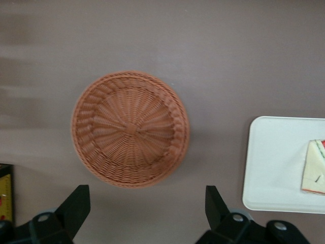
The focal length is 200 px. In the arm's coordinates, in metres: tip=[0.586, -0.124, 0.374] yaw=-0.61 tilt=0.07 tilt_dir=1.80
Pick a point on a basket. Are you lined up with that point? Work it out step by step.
Basket: at (130, 129)
Going straight down, the gripper lands at: (165, 128)
Error right in the image ~ -0.092 m
Error up in the image ~ -0.002 m
Image right, in the arm's axes = (cos(yaw), sin(yaw)) = (cos(-0.61), sin(-0.61)) = (0.820, -0.573)
Image up, in the arm's axes = (-sin(yaw), cos(yaw)) = (0.573, 0.820)
Move = error right * image right + error up * image up = -0.092 * (0.820, -0.573) + (-0.002) * (0.573, 0.820) = (-0.077, 0.051) m
New position = tip + move = (0.586, -0.124) + (-0.077, 0.051) = (0.509, -0.073) m
Length of the move = sqrt((-0.077)**2 + 0.051**2) = 0.092 m
Lined up (within 0.02 m)? 0.092 >= 0.02, so no
